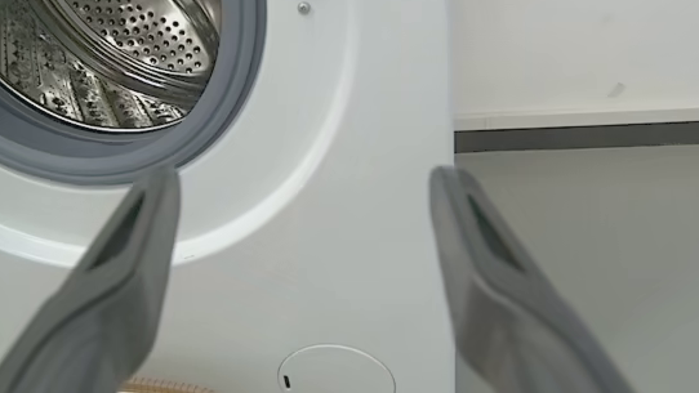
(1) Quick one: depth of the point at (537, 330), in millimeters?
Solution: About 80 millimeters from the camera.
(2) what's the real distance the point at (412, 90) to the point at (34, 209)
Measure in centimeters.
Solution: Roughly 36.8 centimeters.
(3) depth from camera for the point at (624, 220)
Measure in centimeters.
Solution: Somewhere near 98.3 centimeters.
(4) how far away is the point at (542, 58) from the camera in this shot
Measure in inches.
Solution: Around 42.4 inches.
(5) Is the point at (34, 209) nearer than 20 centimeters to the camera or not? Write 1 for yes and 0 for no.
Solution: 0
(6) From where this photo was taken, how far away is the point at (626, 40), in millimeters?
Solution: Depth: 1047 millimeters.
